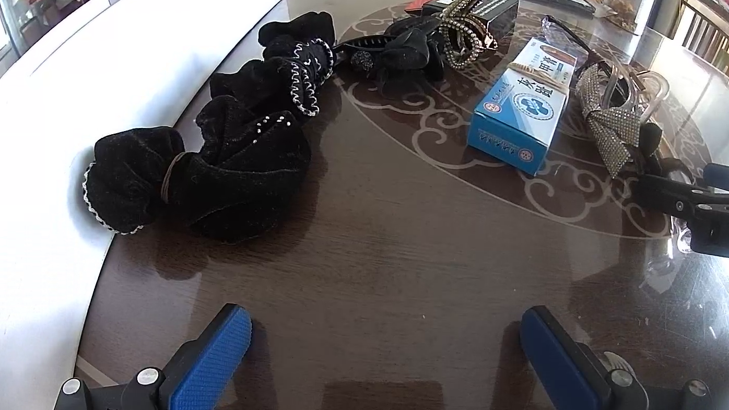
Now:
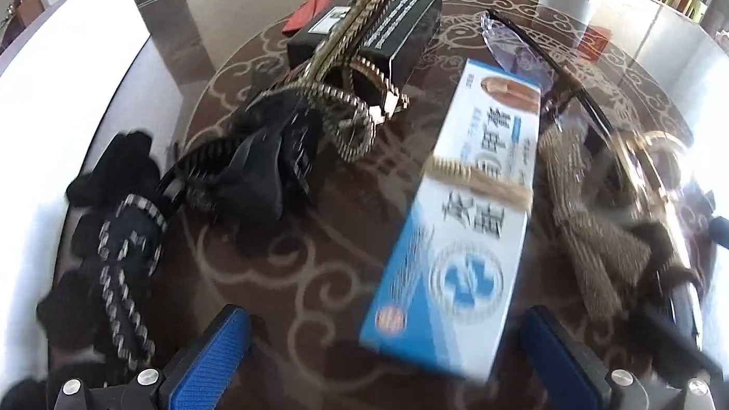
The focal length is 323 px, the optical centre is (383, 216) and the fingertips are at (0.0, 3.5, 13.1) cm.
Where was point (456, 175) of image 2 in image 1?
[525, 70]
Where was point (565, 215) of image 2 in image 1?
[590, 110]
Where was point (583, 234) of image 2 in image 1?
[600, 119]
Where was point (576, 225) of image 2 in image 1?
[596, 114]
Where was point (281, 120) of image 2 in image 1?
[426, 30]
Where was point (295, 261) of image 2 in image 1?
[421, 105]
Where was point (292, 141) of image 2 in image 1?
[430, 43]
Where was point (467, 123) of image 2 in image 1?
[531, 57]
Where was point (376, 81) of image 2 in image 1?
[480, 28]
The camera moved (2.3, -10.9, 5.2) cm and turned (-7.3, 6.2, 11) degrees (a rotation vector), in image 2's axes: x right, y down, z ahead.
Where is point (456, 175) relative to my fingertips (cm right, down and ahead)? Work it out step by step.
Match in image 1: (525, 70)
Lens distortion: too large to triangulate
Depth ≈ 11.1 cm
Right of the camera = (x - centre x) × depth / focal length = (456 - 383) × 11.1 / 323 = 2.5 cm
Down from the camera = (y - centre y) × depth / focal length = (175 - 216) × 11.1 / 323 = -1.4 cm
Offset = (right, down, depth) - fingertips = (2.5, -1.4, 11.1) - (0.0, 3.5, 13.1) = (2.5, -4.9, -2.0) cm
Between the fingers? no
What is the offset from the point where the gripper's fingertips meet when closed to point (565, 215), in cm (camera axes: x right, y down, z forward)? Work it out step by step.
Match in image 1: (590, 110)
Lens distortion: too large to triangulate
Depth ≈ 11.6 cm
Right of the camera ≈ 7.4 cm
Down from the camera ≈ 0.0 cm
Offset = (right, down, depth) - fingertips = (7.4, 0.0, 11.6) - (0.0, 3.5, 13.1) = (7.4, -3.5, -1.5) cm
Between the fingers? no
